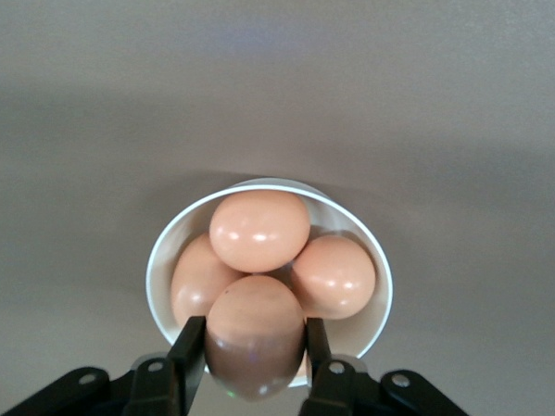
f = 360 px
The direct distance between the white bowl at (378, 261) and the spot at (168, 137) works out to 5.0 inches.
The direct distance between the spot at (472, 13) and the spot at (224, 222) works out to 5.9 inches.
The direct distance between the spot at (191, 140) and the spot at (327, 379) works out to 5.3 inches.
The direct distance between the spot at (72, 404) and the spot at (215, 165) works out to 5.0 inches.
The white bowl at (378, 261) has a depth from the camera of 7.0 inches.
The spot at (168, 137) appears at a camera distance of 7.6 inches.
